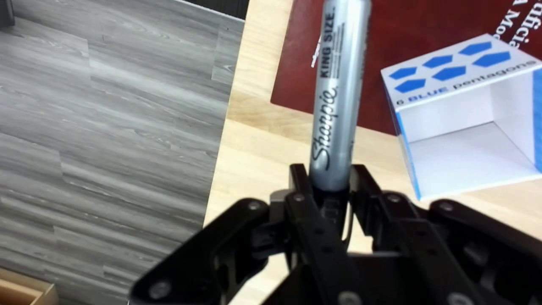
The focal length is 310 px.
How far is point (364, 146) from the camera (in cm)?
39.2
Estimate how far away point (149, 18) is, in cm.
121.2
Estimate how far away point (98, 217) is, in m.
2.00
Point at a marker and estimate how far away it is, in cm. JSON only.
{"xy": [337, 93], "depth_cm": 13.8}
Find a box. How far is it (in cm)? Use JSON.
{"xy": [461, 71], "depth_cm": 22.6}
